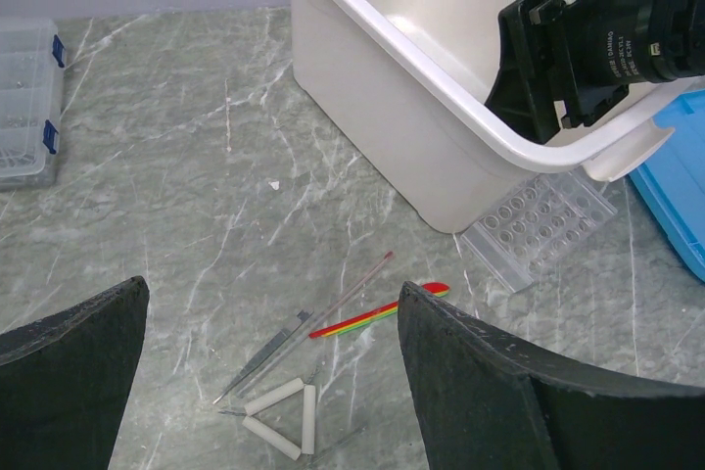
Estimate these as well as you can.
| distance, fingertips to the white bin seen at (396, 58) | 233 millimeters |
